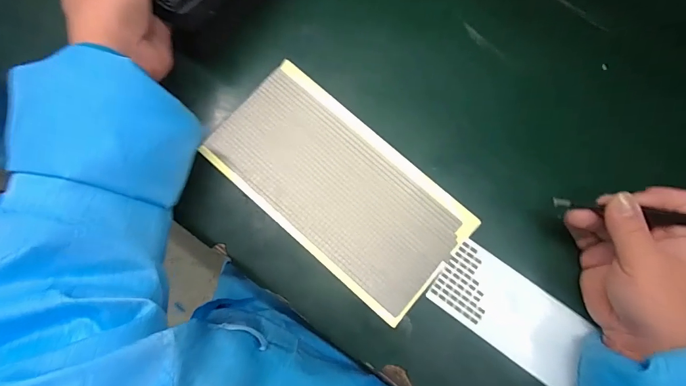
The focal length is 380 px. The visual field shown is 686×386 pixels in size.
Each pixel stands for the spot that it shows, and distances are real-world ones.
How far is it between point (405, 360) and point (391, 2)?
35.4 cm

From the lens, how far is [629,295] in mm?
262

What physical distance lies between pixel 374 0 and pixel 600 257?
327mm

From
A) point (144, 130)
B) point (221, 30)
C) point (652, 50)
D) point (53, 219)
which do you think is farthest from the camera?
point (652, 50)

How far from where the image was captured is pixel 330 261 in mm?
328

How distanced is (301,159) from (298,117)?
0.130 ft

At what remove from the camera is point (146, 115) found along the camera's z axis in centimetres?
25.8

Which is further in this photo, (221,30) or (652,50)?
(652,50)

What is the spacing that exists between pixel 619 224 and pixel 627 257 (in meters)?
0.023

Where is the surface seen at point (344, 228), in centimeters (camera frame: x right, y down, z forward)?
(0.1, 3.2, 33.4)

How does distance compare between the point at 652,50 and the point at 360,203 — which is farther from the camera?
the point at 652,50

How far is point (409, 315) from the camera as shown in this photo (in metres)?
0.323

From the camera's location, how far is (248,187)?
33.9cm

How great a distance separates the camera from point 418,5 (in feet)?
1.324

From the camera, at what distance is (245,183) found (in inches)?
13.37

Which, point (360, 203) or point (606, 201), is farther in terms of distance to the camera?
point (360, 203)

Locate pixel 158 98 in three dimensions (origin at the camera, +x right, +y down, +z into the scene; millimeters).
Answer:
(-129, -66, 265)

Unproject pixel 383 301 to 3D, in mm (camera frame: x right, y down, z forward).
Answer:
(34, 92, 323)

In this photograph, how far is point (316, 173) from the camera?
344mm

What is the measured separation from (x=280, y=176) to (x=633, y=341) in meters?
0.296

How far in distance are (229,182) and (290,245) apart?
0.079 metres

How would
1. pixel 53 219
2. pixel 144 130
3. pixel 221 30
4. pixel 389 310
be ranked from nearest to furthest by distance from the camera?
pixel 53 219 < pixel 144 130 < pixel 389 310 < pixel 221 30

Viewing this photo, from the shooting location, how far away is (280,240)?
0.331 m
